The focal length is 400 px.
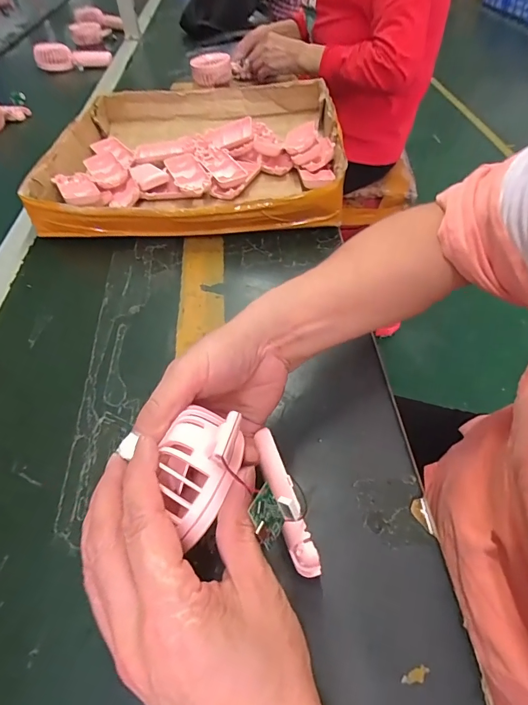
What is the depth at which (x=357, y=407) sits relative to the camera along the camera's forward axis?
34.7 cm

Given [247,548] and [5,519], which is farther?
[5,519]

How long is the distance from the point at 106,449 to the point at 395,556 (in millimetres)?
237

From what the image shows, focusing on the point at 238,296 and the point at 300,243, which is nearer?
the point at 238,296

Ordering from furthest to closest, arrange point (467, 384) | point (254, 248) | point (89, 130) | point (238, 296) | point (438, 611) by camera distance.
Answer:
point (467, 384) > point (89, 130) > point (254, 248) > point (238, 296) > point (438, 611)

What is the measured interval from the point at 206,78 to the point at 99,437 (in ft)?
3.00

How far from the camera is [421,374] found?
1.20 metres

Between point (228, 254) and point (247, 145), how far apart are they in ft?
0.74

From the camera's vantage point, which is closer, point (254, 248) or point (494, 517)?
point (494, 517)

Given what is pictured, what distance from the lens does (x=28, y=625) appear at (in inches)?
10.11

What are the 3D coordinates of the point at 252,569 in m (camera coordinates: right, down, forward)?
(-0.006, 0.105, 0.193)

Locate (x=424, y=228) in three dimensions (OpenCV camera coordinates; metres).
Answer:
(0.130, -0.100, 0.325)

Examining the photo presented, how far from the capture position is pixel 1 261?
0.51 metres

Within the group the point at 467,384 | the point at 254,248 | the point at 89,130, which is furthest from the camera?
the point at 467,384

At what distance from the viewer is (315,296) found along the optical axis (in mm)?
294

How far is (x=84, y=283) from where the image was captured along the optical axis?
476 mm

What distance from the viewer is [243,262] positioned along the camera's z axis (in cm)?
48.9

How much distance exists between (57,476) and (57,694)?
0.464 feet

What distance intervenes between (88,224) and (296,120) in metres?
0.43

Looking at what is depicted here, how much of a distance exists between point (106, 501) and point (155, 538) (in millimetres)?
43

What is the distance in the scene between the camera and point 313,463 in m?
0.32

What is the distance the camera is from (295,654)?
175mm

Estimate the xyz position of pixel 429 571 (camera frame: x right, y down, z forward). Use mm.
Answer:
(108, 143, 262)
